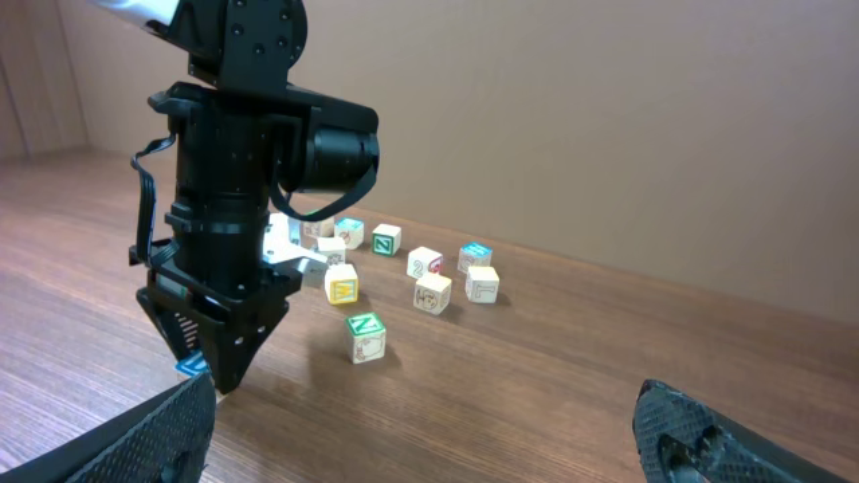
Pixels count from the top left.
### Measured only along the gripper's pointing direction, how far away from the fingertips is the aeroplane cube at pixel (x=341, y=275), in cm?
33 centimeters

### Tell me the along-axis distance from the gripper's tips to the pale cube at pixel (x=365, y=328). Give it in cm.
24 centimeters

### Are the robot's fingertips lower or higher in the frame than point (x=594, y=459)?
Higher

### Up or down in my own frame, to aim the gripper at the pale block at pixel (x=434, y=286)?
Down

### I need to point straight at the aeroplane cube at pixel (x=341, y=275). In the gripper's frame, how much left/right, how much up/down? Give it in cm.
9 centimeters to the left, then 15 centimeters down

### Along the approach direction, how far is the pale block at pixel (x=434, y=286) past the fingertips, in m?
0.32 meters

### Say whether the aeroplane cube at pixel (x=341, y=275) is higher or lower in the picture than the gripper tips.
Higher

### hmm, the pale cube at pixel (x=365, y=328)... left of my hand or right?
Left

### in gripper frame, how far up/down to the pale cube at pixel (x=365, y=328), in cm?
15 centimeters down

